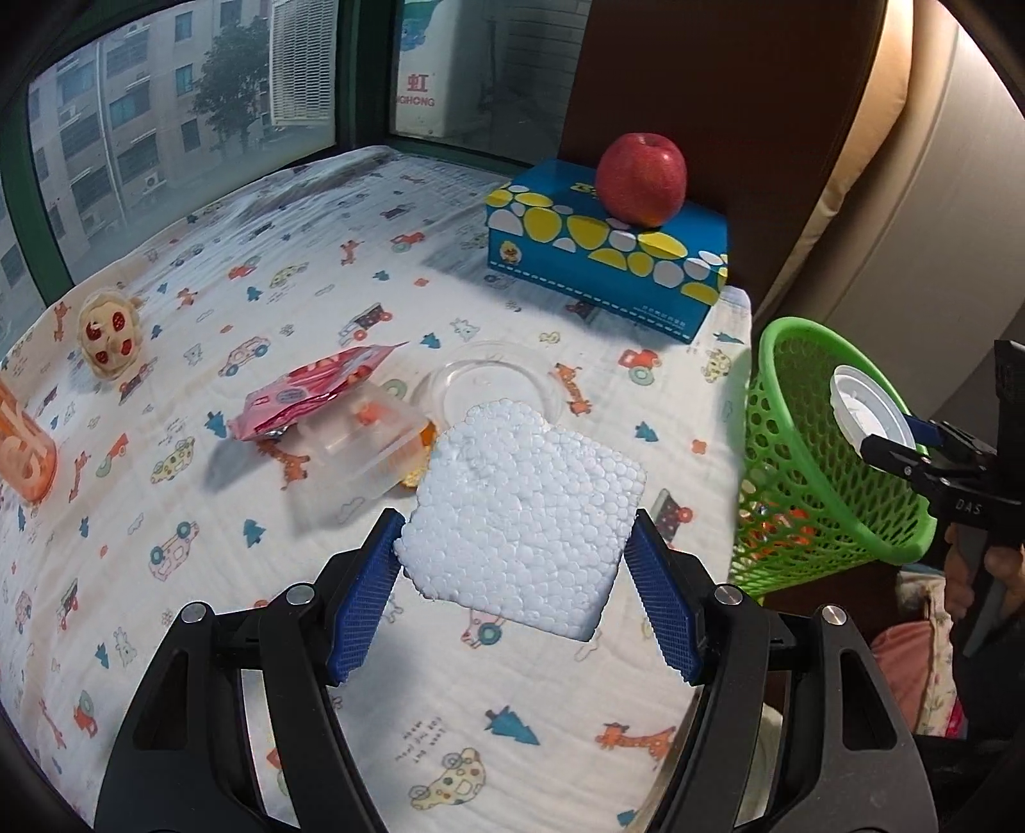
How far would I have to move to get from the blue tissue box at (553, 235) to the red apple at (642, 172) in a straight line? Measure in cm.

9.7 centimeters

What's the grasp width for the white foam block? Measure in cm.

6.0 centimeters

